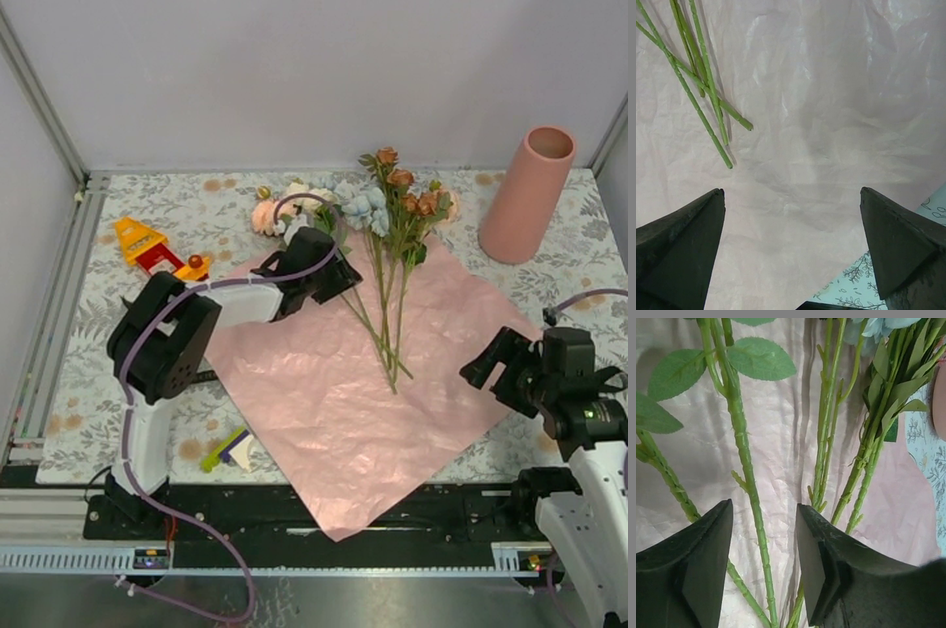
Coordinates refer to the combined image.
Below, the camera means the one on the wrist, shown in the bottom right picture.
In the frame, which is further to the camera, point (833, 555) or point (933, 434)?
point (933, 434)

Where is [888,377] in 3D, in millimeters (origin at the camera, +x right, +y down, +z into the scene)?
(63, -62, 186)

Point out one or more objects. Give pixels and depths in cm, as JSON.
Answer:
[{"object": "flowers", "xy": [739, 432], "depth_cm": 15.8}]

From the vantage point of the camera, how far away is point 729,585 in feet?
0.570

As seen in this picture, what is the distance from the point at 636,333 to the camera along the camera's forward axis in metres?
0.119

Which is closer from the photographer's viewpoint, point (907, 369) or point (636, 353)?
point (636, 353)

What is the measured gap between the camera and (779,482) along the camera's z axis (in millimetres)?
193

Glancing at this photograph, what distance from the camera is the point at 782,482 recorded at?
0.194 metres

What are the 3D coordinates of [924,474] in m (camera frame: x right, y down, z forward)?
(0.178, 0.002, 0.386)

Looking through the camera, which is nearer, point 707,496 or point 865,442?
point 707,496

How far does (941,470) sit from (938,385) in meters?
0.146

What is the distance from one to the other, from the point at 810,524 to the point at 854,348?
14.0 centimetres

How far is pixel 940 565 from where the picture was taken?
3.6 centimetres

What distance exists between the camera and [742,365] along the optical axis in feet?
0.408

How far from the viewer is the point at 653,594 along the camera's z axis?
0.166 ft

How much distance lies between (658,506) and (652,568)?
82 millimetres

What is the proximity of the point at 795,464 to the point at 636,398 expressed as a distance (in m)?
0.123

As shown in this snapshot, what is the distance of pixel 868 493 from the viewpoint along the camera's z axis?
28.5 centimetres
